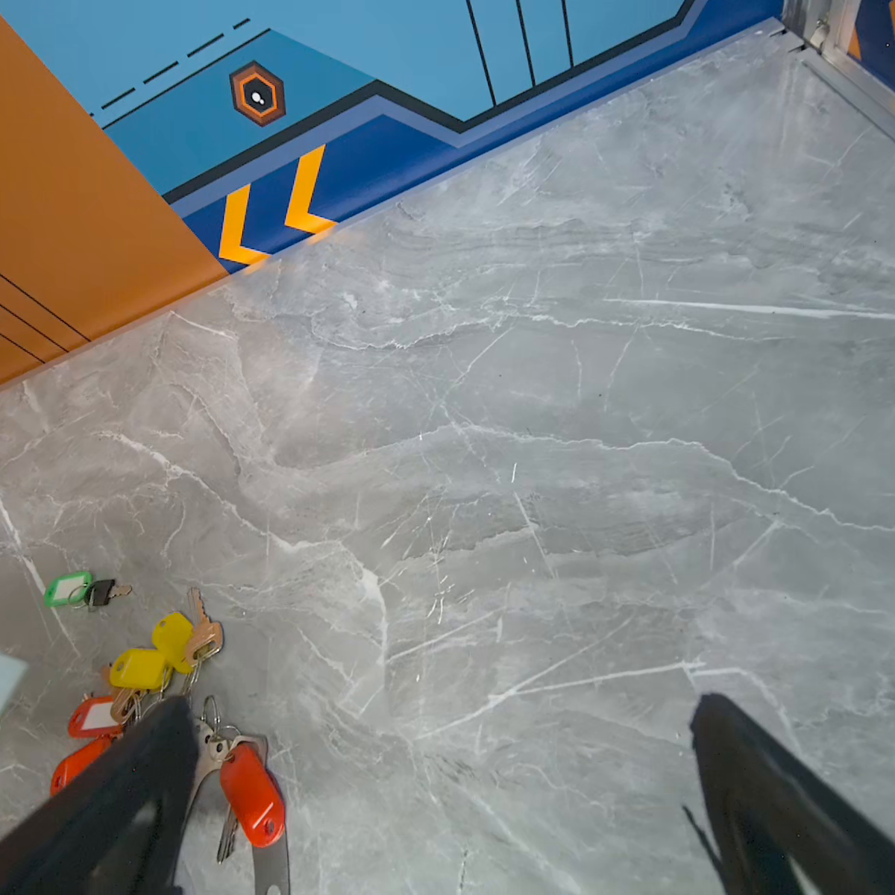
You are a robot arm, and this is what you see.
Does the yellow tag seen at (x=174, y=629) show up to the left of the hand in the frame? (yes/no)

Yes

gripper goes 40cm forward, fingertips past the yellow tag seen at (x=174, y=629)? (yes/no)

Yes

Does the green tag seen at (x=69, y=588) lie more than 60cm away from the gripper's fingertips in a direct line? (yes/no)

No

